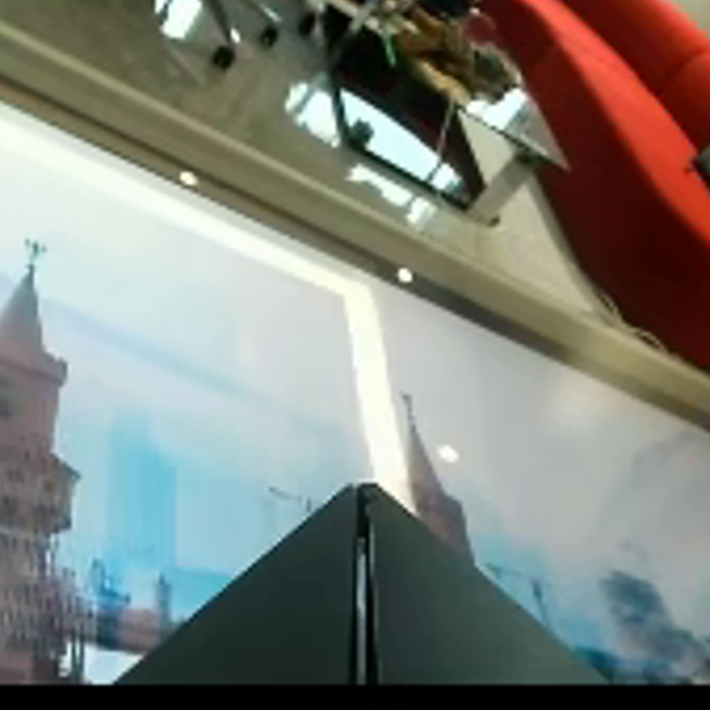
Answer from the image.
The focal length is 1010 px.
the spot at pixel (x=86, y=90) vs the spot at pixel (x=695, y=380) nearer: The spot at pixel (x=86, y=90).
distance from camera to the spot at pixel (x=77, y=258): 0.689 meters.
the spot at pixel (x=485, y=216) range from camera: 2.643 meters.
